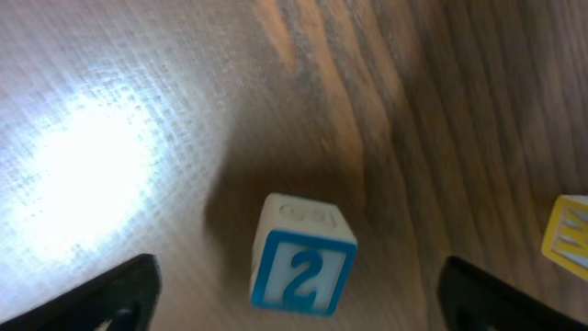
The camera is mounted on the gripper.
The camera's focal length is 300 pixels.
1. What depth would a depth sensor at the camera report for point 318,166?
11.8cm
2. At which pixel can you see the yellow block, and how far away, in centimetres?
569,233, 13.0cm
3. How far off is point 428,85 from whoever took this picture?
11.4cm
